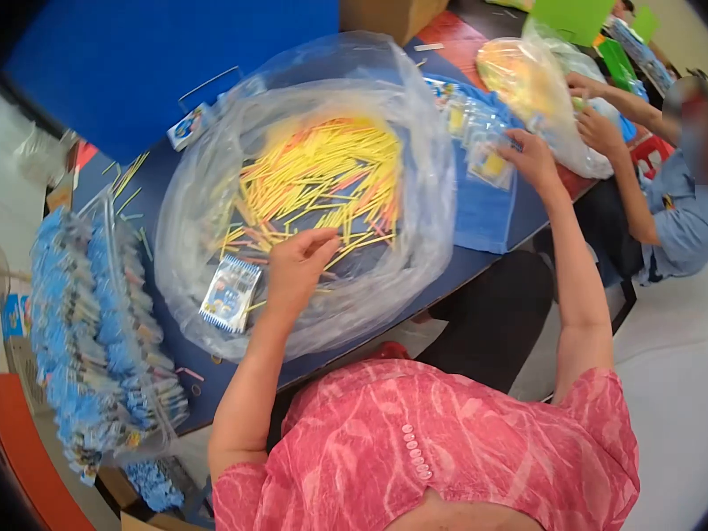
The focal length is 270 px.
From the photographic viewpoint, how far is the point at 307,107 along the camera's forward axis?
1.326 feet

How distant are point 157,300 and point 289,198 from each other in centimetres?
31.8

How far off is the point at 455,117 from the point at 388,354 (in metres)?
0.736

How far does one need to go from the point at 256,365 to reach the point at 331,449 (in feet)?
0.421

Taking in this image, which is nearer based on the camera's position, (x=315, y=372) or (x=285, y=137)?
(x=315, y=372)

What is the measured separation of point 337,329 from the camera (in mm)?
363

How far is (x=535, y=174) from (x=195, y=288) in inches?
21.77

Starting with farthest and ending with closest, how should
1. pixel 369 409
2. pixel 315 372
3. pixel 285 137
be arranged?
pixel 285 137 > pixel 315 372 > pixel 369 409

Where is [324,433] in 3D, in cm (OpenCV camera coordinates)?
(-3.4, 18.4, 25.7)

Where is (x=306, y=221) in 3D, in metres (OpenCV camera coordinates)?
(-0.078, -0.071, 0.435)

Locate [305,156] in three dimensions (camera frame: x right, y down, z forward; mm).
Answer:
(-85, -186, 436)

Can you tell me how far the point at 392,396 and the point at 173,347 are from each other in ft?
1.258

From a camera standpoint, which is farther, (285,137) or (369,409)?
(285,137)

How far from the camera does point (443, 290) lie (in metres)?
0.421

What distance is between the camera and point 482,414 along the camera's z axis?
22.9 centimetres

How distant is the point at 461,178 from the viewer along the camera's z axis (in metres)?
0.431

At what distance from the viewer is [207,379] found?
38.5cm

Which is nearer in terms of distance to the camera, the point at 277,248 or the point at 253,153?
the point at 277,248

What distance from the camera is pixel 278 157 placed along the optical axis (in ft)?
1.431

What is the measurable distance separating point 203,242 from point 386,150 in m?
0.353

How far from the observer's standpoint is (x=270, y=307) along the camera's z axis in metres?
0.307

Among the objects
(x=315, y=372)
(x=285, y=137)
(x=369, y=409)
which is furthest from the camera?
(x=285, y=137)

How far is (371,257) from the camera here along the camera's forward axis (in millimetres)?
420
